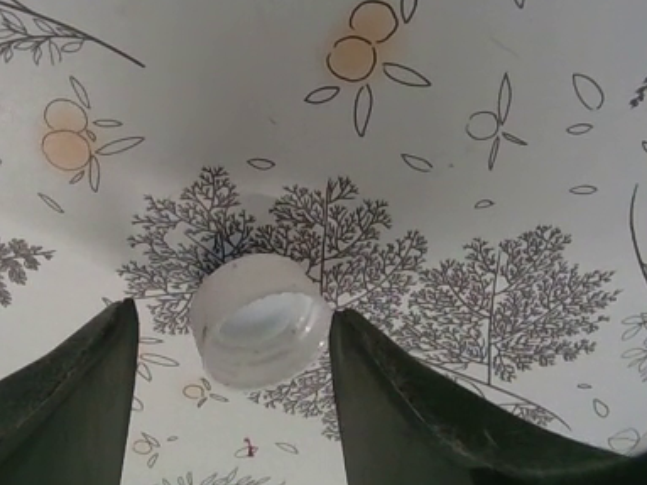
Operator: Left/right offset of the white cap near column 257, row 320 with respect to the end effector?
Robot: Right: 0.006 metres
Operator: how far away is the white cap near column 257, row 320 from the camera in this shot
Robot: 0.146 metres
